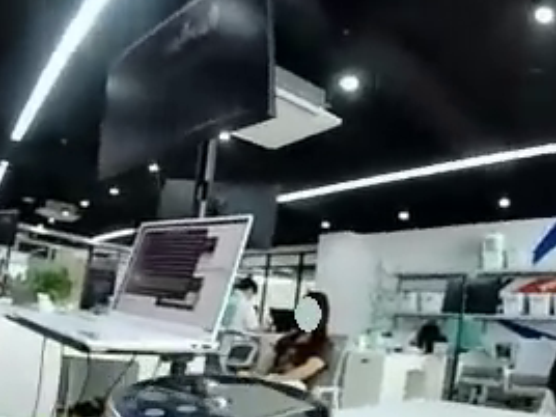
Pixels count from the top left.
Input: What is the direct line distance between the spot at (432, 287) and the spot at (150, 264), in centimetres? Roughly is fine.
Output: 505 centimetres
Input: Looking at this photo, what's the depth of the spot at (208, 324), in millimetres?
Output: 724 millimetres
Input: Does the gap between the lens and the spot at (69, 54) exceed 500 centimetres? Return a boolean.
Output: false
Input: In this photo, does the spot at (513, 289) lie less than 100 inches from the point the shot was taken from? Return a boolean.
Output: false
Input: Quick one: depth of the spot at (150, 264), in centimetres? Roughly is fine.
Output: 90 centimetres
